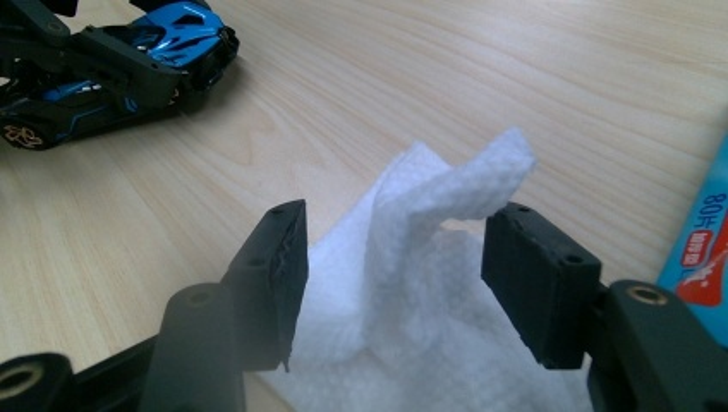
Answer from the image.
- Is point (670, 193) nearer than 70 millimetres to the camera or not? Answer yes or no.
= No.
- Can you tell how far point (433, 277) is from the camera in mm? Just the number.
= 101
- Out of point (193, 21) and the crumpled white wipe at pixel (430, 284), which is closer in?
= crumpled white wipe at pixel (430, 284)
